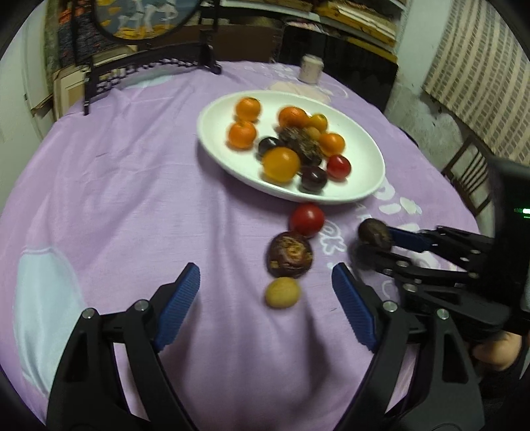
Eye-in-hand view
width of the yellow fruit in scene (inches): 1.0
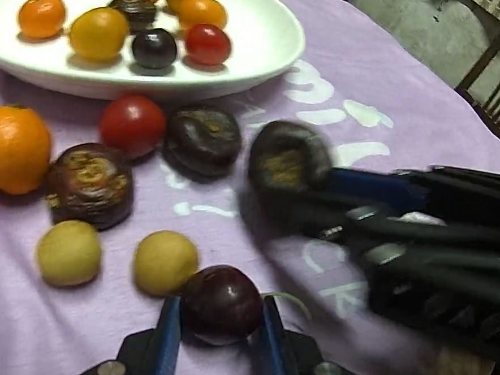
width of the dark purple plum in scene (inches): 1.1
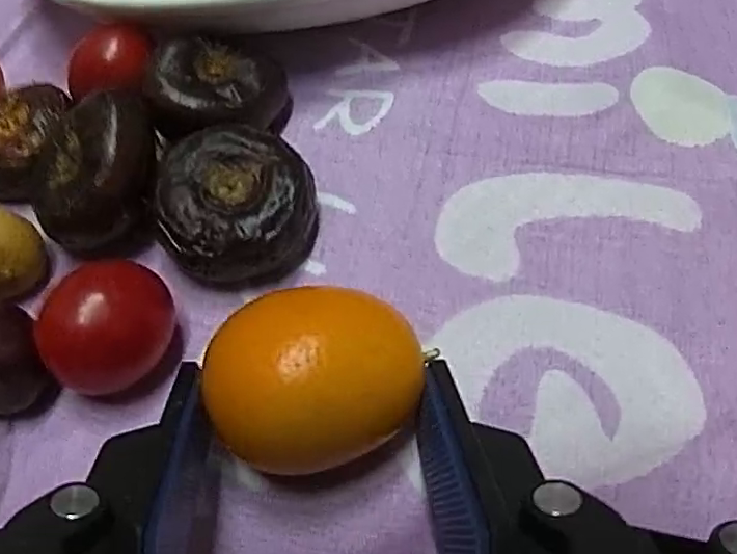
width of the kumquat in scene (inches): 1.6
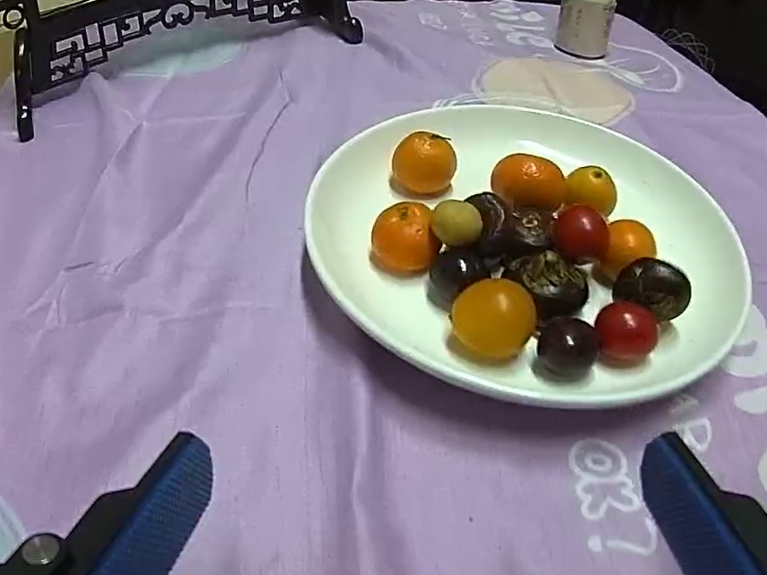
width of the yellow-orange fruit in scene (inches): 1.5
